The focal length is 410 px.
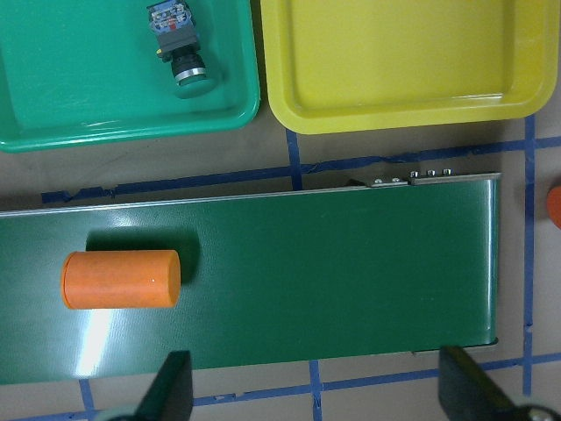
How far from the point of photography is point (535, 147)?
16.07 inches

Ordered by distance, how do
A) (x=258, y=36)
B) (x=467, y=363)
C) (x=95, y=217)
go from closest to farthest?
(x=467, y=363) → (x=95, y=217) → (x=258, y=36)

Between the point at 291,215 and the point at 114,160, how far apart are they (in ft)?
0.606

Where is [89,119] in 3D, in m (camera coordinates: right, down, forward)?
(-0.181, -0.085, 0.383)

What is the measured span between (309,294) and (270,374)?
143 millimetres

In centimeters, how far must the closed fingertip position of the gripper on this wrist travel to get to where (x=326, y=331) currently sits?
20.7

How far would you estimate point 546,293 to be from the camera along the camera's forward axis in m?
0.439

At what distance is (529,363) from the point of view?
0.454 m

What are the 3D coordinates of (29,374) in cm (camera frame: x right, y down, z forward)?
(-22.1, 14.4, 35.4)

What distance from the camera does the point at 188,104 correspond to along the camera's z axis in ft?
1.261

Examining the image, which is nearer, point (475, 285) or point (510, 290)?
point (475, 285)

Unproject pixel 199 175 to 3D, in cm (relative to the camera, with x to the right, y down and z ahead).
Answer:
(-8.1, -3.4, 39.8)

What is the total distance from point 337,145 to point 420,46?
0.120 metres

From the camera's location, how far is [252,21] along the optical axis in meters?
0.372

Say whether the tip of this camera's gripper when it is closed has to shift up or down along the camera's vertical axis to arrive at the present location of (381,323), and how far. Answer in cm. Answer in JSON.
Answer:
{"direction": "down", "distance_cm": 4.2}

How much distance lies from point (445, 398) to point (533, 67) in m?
0.349

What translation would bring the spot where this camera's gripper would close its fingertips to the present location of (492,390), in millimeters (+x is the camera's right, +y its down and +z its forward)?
(47, -7, -47)

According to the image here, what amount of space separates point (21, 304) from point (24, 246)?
0.171 ft

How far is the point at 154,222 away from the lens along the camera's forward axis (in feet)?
1.113

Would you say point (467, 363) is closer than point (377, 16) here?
Yes

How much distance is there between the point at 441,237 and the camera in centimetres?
34.8

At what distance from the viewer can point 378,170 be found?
405 millimetres

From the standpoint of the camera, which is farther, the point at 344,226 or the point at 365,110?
the point at 365,110

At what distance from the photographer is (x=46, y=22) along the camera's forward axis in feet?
1.200

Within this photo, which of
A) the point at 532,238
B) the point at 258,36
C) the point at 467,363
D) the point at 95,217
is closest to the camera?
the point at 467,363

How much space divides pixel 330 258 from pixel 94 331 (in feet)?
0.705

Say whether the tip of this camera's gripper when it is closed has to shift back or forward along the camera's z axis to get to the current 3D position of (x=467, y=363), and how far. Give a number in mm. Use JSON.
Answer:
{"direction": "back", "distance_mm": 31}
